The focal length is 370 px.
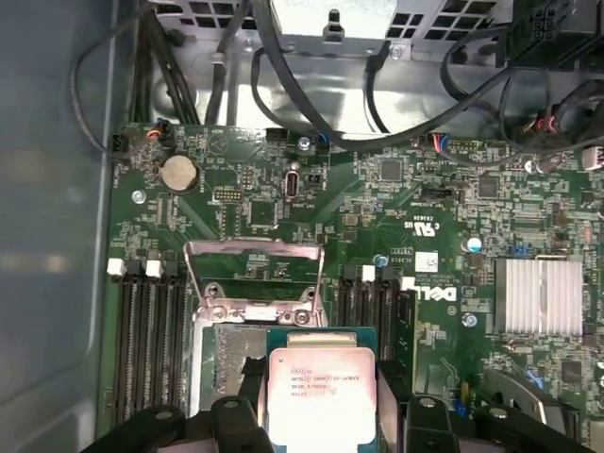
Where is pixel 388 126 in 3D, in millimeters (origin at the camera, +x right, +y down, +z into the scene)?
(55, -66, 235)

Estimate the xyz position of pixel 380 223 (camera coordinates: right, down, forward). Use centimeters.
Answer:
(4.6, -0.5, 21.9)

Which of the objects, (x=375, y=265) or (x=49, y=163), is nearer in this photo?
(x=49, y=163)

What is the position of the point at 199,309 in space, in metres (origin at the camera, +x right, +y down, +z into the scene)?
(-0.058, 0.044, 0.212)

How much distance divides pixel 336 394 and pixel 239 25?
206 millimetres

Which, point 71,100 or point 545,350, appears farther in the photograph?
point 545,350

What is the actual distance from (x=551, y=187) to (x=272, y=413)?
20.4 cm

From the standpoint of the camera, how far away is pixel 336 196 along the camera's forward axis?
22.0cm

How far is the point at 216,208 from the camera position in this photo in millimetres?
218

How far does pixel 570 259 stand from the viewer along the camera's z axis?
22.0 cm

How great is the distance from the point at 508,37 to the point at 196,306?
21.0 cm

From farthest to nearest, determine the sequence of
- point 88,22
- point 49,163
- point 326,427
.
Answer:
point 88,22 → point 49,163 → point 326,427

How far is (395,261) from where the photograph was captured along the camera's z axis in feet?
0.72

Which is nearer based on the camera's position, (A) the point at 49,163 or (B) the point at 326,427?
(B) the point at 326,427

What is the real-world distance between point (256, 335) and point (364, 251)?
3.08 inches

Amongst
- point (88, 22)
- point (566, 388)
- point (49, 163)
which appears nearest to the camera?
point (49, 163)

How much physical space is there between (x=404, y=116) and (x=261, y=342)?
0.536 feet

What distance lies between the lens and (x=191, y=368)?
212mm

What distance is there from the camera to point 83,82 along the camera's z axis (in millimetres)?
187

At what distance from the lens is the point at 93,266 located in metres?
0.21

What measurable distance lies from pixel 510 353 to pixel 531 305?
32 millimetres

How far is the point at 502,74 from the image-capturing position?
205 mm

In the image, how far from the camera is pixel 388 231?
0.22 metres
